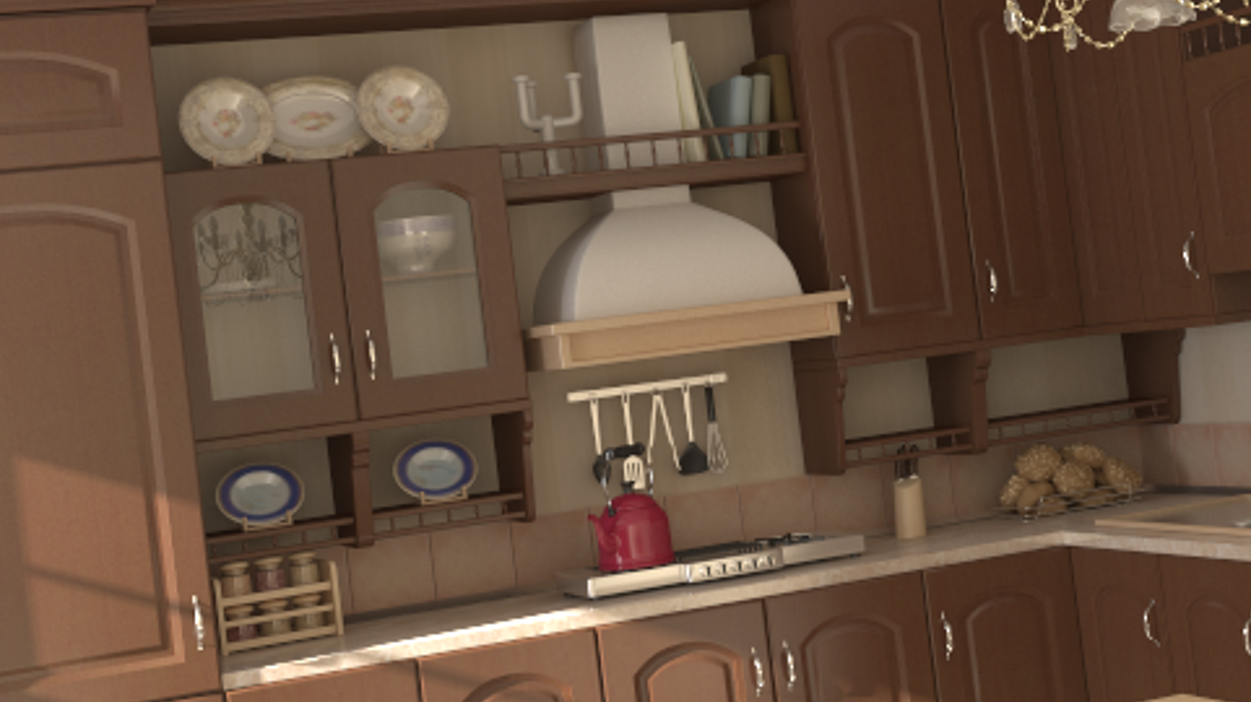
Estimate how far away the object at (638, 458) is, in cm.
576.6
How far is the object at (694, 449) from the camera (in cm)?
584.3
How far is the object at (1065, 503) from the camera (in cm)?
607.1
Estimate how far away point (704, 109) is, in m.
5.775
